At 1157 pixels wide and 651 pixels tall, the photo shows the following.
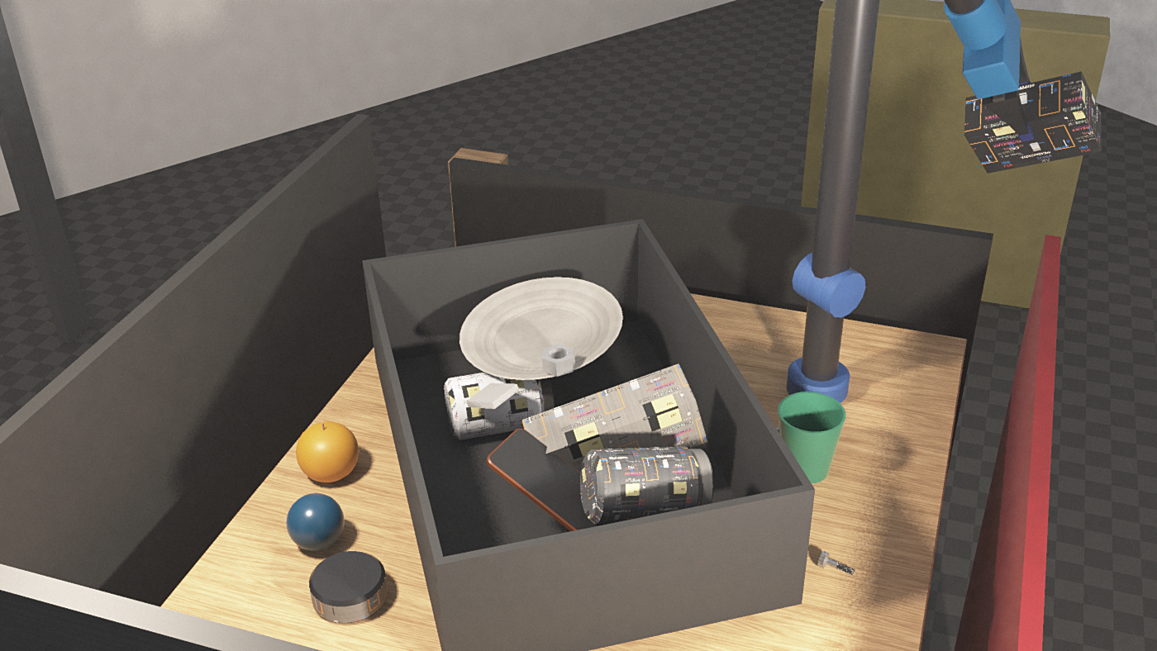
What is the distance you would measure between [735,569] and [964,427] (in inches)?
65.94

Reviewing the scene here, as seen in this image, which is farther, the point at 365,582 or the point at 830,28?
the point at 830,28

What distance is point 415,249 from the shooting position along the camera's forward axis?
3.560 m

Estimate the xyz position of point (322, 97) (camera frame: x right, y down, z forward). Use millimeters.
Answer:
(-869, -773, 4250)

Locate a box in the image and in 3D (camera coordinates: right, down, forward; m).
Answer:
(1049, 120), at (0.626, -0.273, 1.661)

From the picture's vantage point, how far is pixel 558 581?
127.8cm

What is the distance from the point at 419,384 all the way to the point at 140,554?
42.5 centimetres

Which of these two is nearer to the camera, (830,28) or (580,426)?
(580,426)

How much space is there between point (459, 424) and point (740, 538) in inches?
17.27

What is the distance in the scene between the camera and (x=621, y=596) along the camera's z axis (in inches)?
51.77

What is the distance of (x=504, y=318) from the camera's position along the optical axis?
5.627 feet

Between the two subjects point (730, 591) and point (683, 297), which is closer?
point (730, 591)

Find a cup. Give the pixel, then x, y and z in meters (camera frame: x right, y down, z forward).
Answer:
(813,419), at (0.298, 0.119, 1.584)

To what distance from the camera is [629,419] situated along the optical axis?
4.755 ft

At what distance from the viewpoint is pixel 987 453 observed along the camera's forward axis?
9.111 feet

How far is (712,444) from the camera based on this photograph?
62.94 inches

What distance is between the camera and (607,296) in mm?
1697

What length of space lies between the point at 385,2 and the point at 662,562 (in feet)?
10.833

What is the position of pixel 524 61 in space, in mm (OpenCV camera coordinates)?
(-203, -990, 4692)
